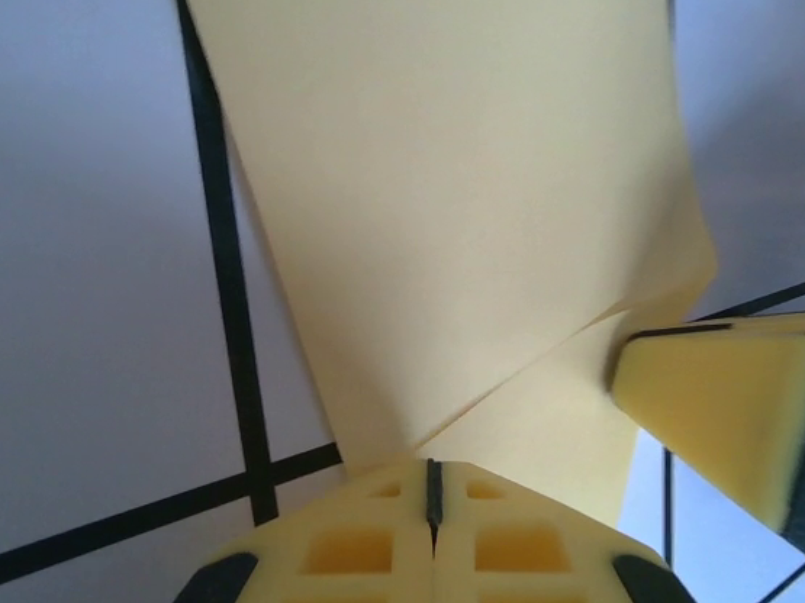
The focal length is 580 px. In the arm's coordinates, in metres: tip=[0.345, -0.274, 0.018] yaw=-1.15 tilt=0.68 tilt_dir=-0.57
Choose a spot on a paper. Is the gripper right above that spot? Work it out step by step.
Paper: pixel (444, 192)
Where the gripper would land: (406, 470)
Offset right in the picture ≈ 0.007 m
Offset up in the picture ≈ 0.048 m
Picture right, in the arm's axes = (cos(yaw), sin(yaw)) = (cos(-1.15), sin(-1.15)) = (0.408, -0.913)
Picture up, in the arm's axes = (-sin(yaw), cos(yaw)) = (0.913, 0.408)
Move = offset right × picture right + offset up × picture up = 0.007 × (0.408, -0.913) + 0.048 × (0.913, 0.408) = (0.047, 0.013) m
Goal = tip + move = (0.345, -0.274) + (0.047, 0.013) = (0.392, -0.261) m
Length of the move = √(0.047² + 0.013²) = 0.049 m
Lined up (within 0.02 m)? 0.049 ≥ 0.02, so no
